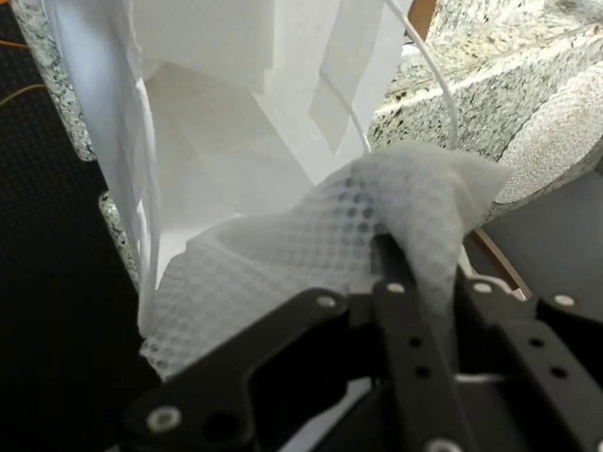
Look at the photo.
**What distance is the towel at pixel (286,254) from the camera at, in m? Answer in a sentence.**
The towel at pixel (286,254) lies at roughly 0.177 metres from the camera.

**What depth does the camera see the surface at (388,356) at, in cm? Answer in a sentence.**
The distance from the camera to the surface at (388,356) is 9.3 centimetres.

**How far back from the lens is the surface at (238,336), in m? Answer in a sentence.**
Measured from the camera, the surface at (238,336) is 0.108 metres away.

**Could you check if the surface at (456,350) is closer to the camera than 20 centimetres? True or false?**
true

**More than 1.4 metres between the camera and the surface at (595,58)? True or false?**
false

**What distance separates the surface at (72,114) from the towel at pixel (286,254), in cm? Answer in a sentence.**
The 3D distance between the surface at (72,114) and the towel at pixel (286,254) comes to 43.3 centimetres.

